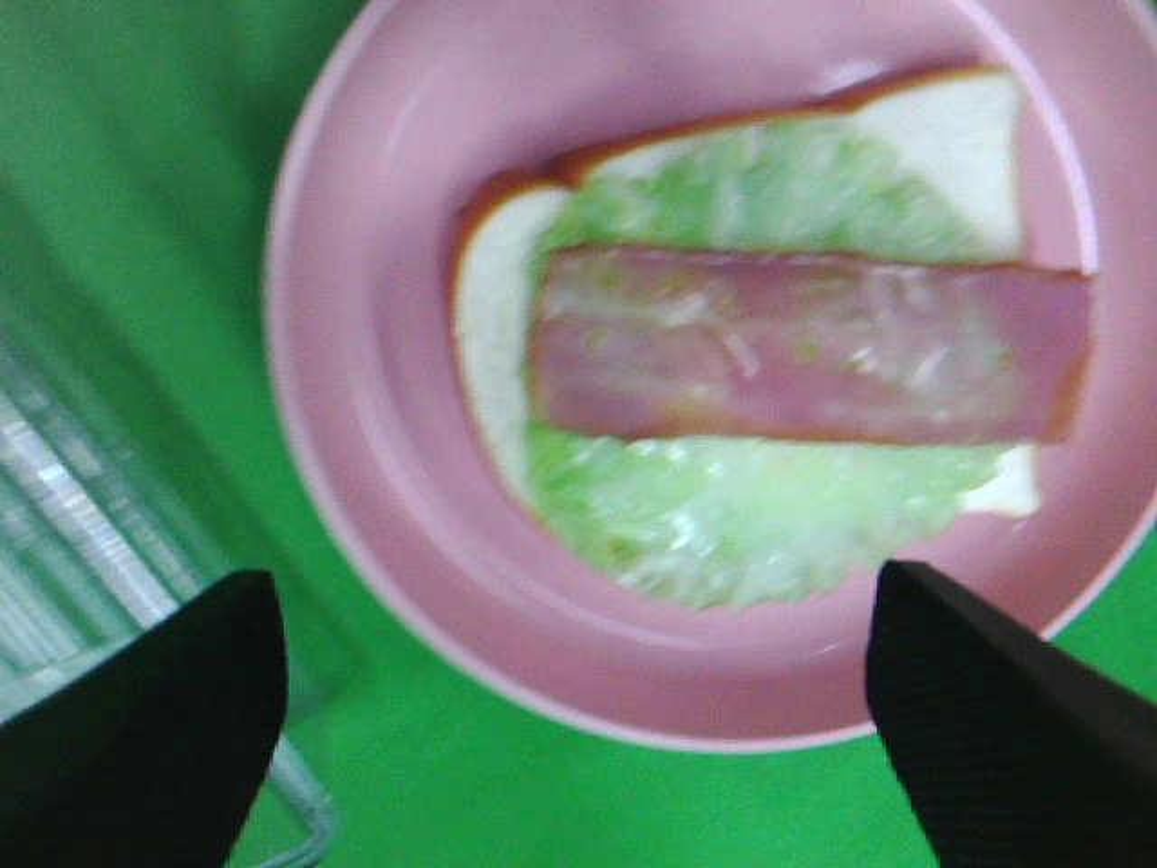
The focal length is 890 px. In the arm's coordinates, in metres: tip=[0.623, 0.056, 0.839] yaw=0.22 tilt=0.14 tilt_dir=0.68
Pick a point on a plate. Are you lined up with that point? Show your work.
Plate: at (440, 94)
Spot straight below the gripper: (524, 428)
Gap right in the picture: about -0.017 m
Gap up in the picture: about 0.069 m
Picture right, in the arm's axes = (cos(yaw), sin(yaw)) = (cos(0.22), sin(0.22)) = (0.976, 0.218)
Picture up, in the arm's axes = (-sin(yaw), cos(yaw)) = (-0.218, 0.976)
Move = gap right * picture right + gap up * picture up = -0.017 * (0.976, 0.218) + 0.069 * (-0.218, 0.976) = (-0.032, 0.064) m
New position = tip + move = (0.623, 0.056) + (-0.032, 0.064) = (0.591, 0.120) m
Distance to move = sqrt((-0.032)^2 + 0.064^2) = 0.072 m
Lined up (within 0.02 m)? 0.072 >= 0.02, so no
